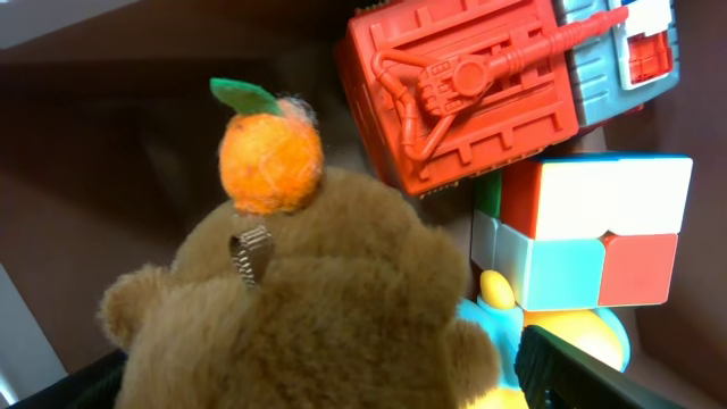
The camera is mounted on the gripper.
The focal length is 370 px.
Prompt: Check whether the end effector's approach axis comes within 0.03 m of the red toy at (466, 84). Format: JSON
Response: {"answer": false}

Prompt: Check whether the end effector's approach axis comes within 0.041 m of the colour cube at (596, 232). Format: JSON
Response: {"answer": false}

